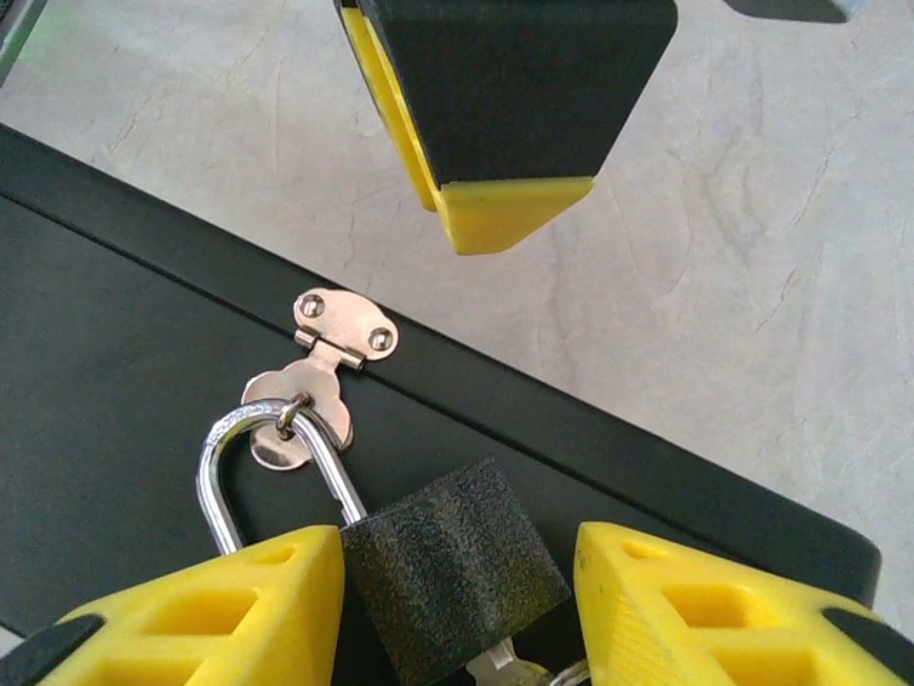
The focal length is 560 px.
Question: Pushed sideways the long way to the frame's border, which border does the hasp at (317,373) hit, right or left?
Answer: right

Question: Measuring sideways from the hasp at (317,373), which edge of the frame, right or left, could a ruler reach only in the longest distance?
Answer: right

Question: If a loop walks image rows from top to bottom, which of the padlock at (392,550) or the hasp at (317,373) does it hit last?
Answer: the padlock

